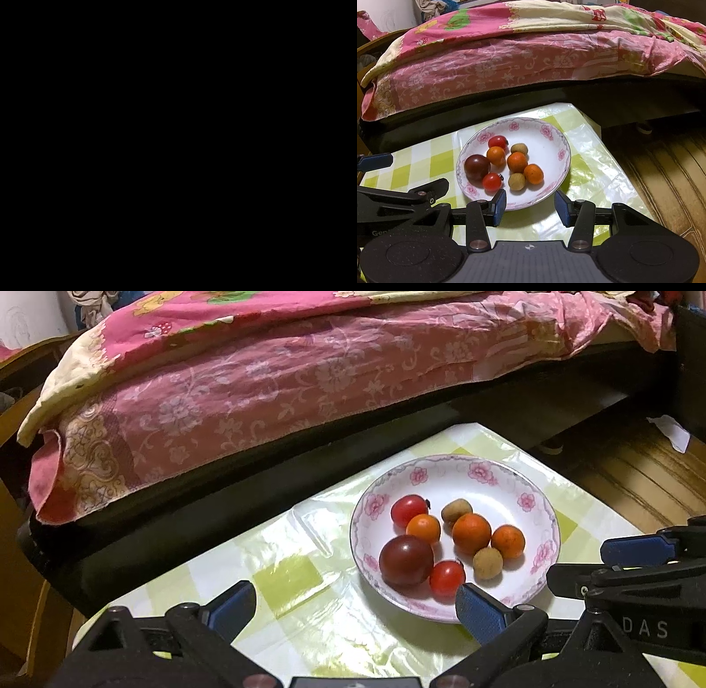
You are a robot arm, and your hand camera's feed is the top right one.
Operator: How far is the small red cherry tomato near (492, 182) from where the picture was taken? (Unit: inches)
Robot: The depth is 9.5 in.
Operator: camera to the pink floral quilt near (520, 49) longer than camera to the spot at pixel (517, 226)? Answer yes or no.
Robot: yes
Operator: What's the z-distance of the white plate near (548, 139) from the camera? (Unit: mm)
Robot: The white plate near (548, 139) sits about 301 mm away.
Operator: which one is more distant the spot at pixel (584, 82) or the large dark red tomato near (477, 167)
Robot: The spot at pixel (584, 82), it's more distant.
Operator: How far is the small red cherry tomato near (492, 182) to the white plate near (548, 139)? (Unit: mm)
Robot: I'd say 122 mm.
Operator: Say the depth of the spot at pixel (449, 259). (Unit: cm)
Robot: 4.2 cm from the camera.
